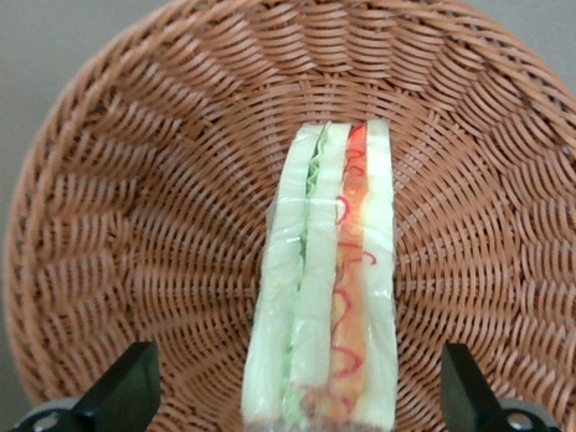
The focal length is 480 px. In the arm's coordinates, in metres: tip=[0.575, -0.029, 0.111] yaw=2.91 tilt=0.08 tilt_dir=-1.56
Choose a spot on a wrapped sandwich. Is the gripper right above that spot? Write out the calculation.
Wrapped sandwich: pixel (327, 289)
Going straight down, the gripper lands at: (304, 350)
Error right in the image ≈ 0.008 m
Error up in the image ≈ 0.018 m
Image right, in the arm's axes = (cos(yaw), sin(yaw)) = (cos(2.91), sin(2.91)) = (-0.973, 0.230)
Image up, in the arm's axes = (-sin(yaw), cos(yaw)) = (-0.230, -0.973)
Move = error right × image right + error up × image up = 0.008 × (-0.973, 0.230) + 0.018 × (-0.230, -0.973) = (-0.012, -0.016) m
New position = tip + move = (0.575, -0.029) + (-0.012, -0.016) = (0.563, -0.045) m
Distance to move = √((-0.012)² + (-0.016)²) = 0.02000 m
Lined up (within 0.02 m)? 0.02000 ≥ 0.02, so no
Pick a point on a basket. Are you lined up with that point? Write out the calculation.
Basket: pixel (101, 202)
Going straight down, the gripper lands at: (304, 350)
Error right in the image ≈ -0.113 m
Error up in the image ≈ 0.042 m
Image right, in the arm's axes = (cos(yaw), sin(yaw)) = (cos(2.91), sin(2.91)) = (-0.973, 0.230)
Image up, in the arm's axes = (-sin(yaw), cos(yaw)) = (-0.230, -0.973)
Move = error right × image right + error up × image up = -0.113 × (-0.973, 0.230) + 0.042 × (-0.230, -0.973) = (0.100, -0.067) m
New position = tip + move = (0.575, -0.029) + (0.100, -0.067) = (0.675, -0.096) m
Distance to move = √(0.100² + (-0.067)²) = 0.120 m
Lined up (within 0.02 m)? 0.120 ≥ 0.02, so no
